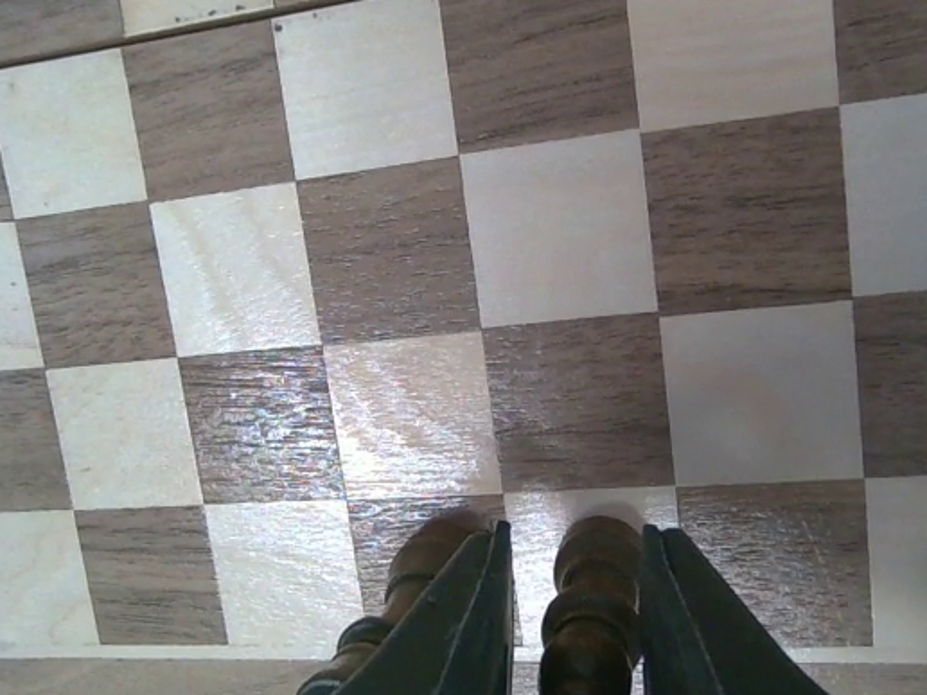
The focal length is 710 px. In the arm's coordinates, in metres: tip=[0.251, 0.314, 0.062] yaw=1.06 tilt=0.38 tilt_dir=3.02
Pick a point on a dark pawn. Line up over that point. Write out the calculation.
Dark pawn: at (591, 616)
Spot straight below the gripper: (598, 498)
Gap right in the picture ≈ 0.002 m
Gap up in the picture ≈ -0.007 m
Picture right, in the arm's axes = (cos(yaw), sin(yaw)) = (cos(1.06), sin(1.06)) = (0.489, 0.872)
Picture up, in the arm's axes = (-sin(yaw), cos(yaw)) = (-0.872, 0.489)
Move = gap right · picture right + gap up · picture up = 0.002 · (0.489, 0.872) + (-0.007) · (-0.872, 0.489) = (0.007, -0.002) m
New position = tip + move = (0.251, 0.314) + (0.007, -0.002) = (0.258, 0.312) m
Distance to move = √(0.007² + (-0.002)²) = 0.007 m
Already lined up (within 0.02 m)? 0.007 < 0.02, so yes
